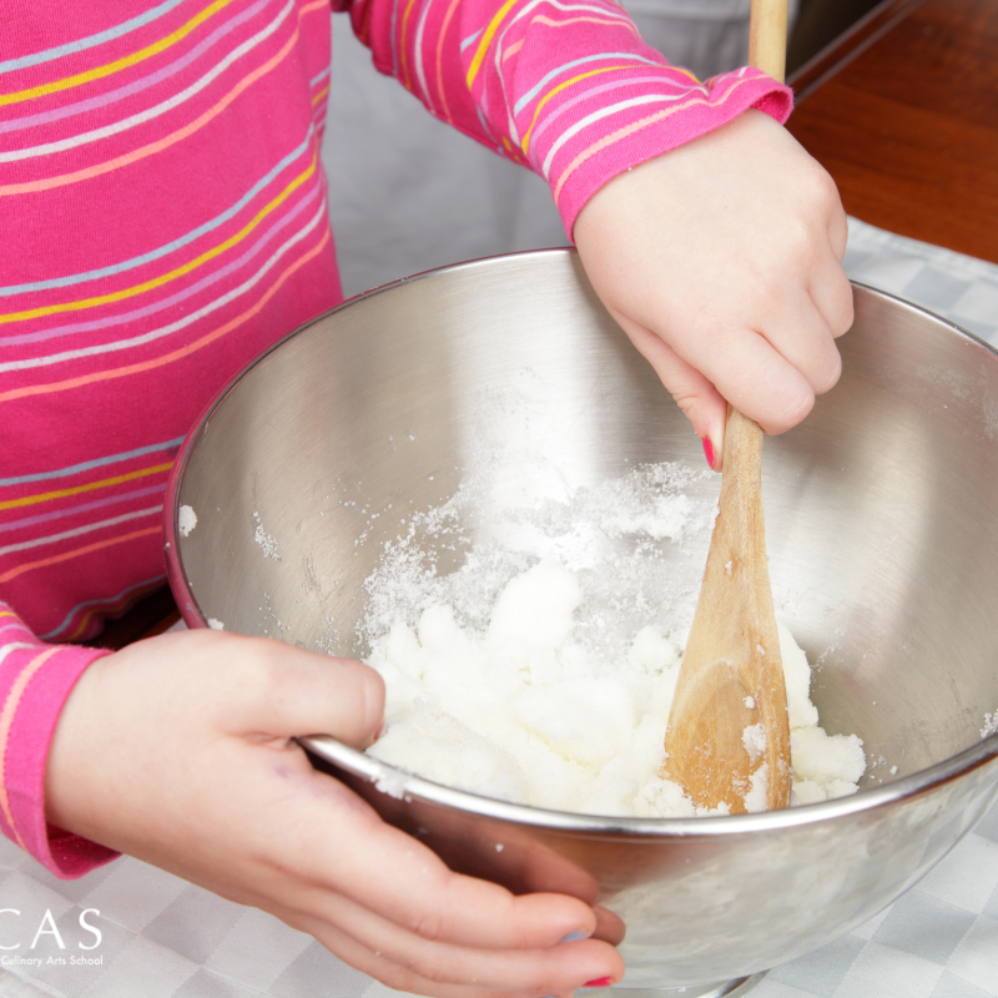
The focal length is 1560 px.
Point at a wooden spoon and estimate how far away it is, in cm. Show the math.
Position in the image: (735, 658)
Opposite edges: (729, 810), (740, 414)
Span in the image = √((740 - 729)² + (810 - 414)²) = 396 px
Physical span ≈ 12.0 cm
Depth = focal length · physical span / span in the image = 1560 · 12.0 / 396 = 47.3 cm
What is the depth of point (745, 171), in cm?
47.9
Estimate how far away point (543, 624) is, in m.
0.53
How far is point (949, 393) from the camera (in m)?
0.49
